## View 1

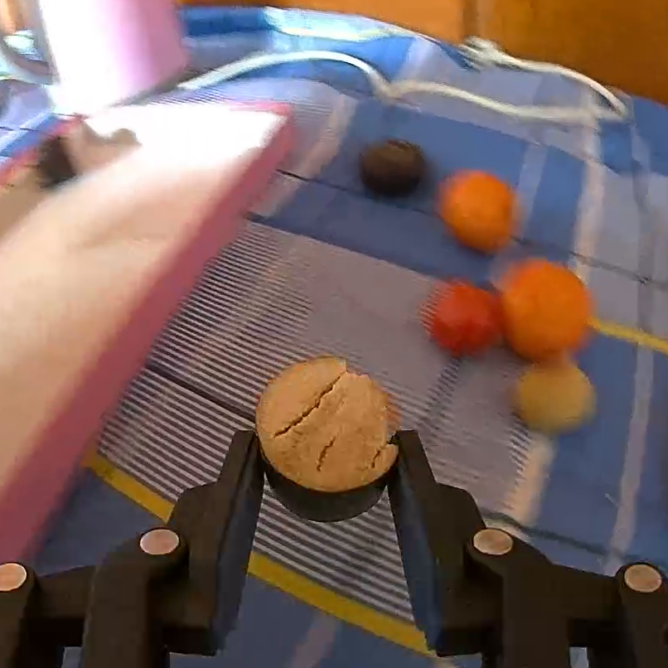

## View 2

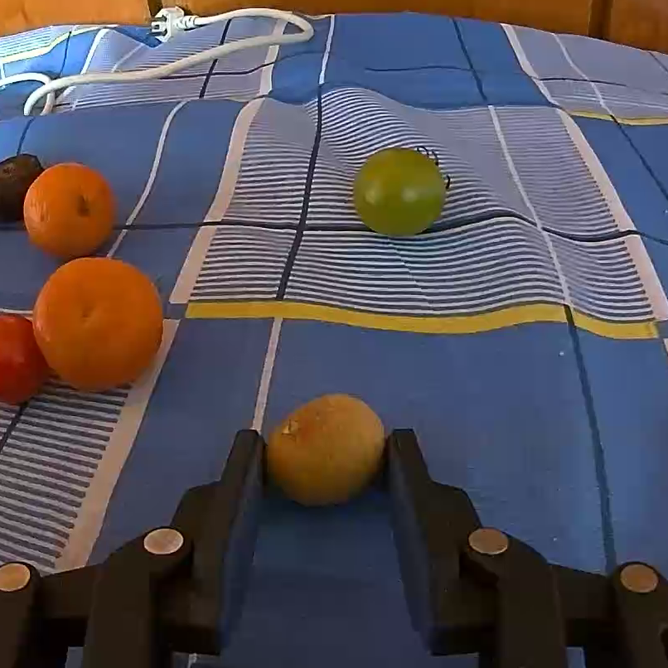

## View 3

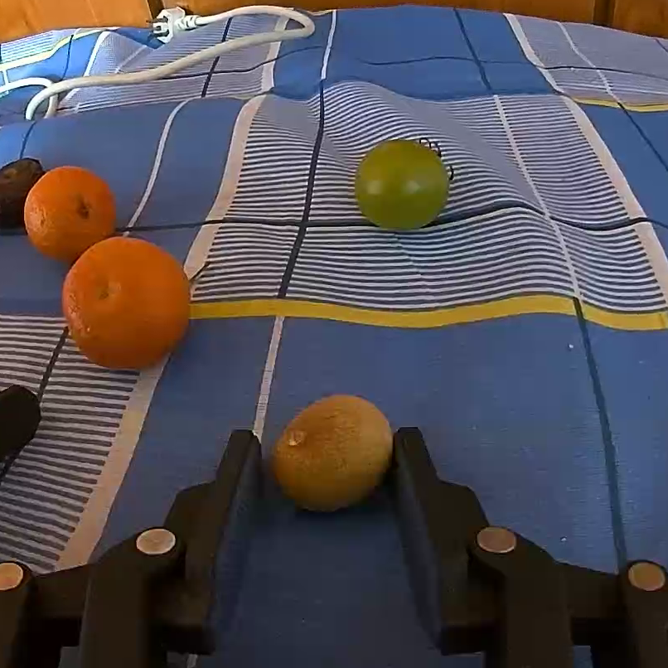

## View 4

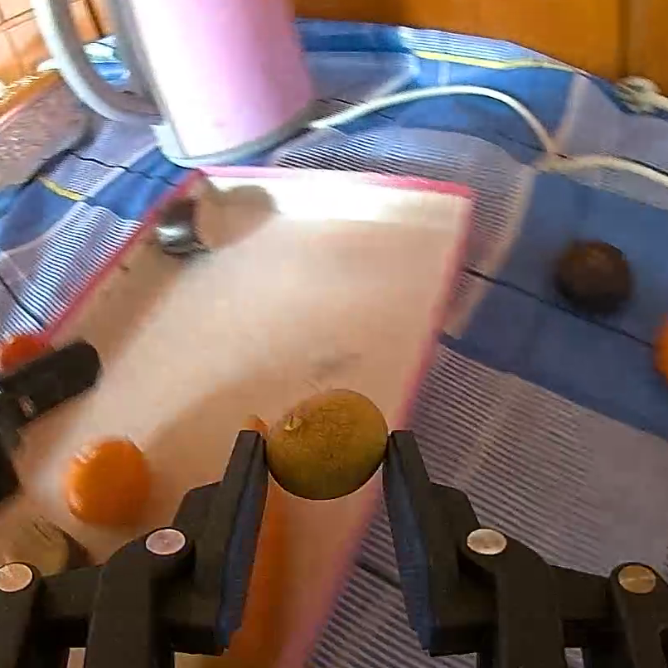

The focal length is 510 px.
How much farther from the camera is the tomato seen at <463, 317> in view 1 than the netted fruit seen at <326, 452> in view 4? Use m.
0.085 m.
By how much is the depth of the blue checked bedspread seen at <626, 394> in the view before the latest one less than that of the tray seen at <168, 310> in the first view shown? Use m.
0.089 m.
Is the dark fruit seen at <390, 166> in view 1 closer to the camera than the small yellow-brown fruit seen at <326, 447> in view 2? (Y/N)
N.
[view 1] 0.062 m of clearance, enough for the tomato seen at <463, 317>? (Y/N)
Y.
